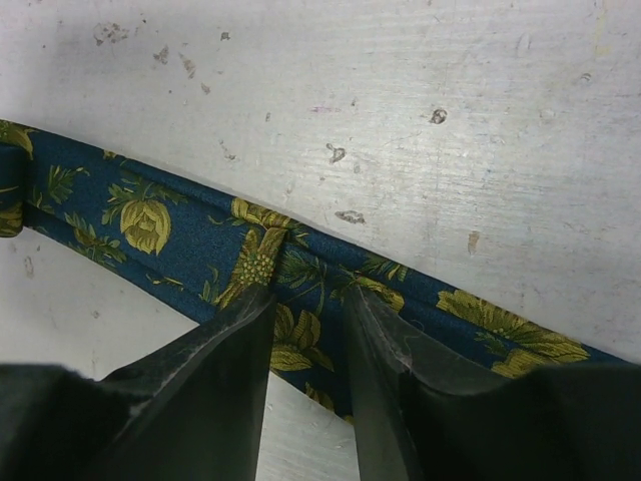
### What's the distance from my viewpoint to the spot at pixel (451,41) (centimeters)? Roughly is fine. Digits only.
14

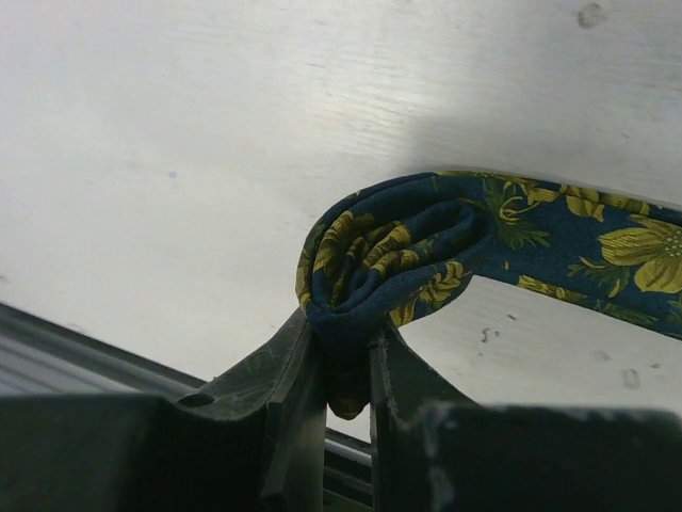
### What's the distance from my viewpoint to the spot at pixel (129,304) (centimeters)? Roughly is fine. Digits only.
30

